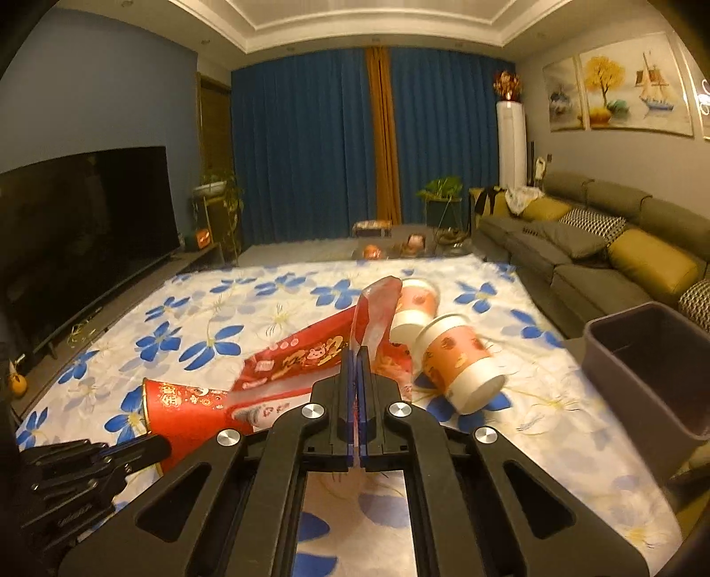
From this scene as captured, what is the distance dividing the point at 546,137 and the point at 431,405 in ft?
11.151

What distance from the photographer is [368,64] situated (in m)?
2.436

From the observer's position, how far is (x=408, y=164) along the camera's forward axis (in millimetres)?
2938

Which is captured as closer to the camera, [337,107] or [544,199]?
[544,199]

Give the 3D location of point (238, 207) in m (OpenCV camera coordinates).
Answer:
(-1.044, -0.755, 2.266)

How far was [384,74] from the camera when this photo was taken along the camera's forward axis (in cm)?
248.2

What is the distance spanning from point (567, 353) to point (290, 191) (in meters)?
3.295

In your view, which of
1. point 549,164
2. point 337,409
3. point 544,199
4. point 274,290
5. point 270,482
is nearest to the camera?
point 270,482

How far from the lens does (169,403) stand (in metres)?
0.149

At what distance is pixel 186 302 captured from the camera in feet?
1.602

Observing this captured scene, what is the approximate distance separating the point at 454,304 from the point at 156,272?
184.0cm

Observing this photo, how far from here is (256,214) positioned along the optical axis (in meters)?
3.244

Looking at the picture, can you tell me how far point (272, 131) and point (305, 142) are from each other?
449 mm

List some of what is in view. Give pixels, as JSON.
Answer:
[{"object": "TV", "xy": [80, 239]}, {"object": "dark purple bin", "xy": [648, 369]}, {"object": "grey sofa", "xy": [599, 249]}]

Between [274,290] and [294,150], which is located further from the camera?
[294,150]

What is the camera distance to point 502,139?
8.288ft

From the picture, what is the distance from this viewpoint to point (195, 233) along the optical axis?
1.894 metres

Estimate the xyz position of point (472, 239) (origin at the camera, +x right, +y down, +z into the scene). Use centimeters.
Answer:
(126.2, -53.9, 267.7)
